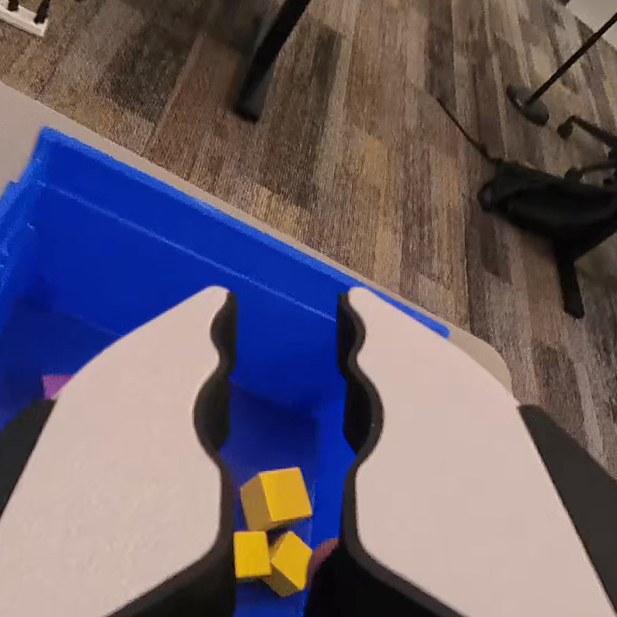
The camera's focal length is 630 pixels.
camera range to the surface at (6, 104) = 38.3 centimeters
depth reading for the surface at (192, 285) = 30.7 centimeters
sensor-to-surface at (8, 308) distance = 29.2 centimeters
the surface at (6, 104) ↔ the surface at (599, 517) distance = 40.6 centimeters
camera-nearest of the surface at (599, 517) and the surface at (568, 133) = the surface at (599, 517)
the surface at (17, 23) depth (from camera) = 145.4 centimeters
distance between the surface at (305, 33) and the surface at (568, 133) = 148.5 centimeters
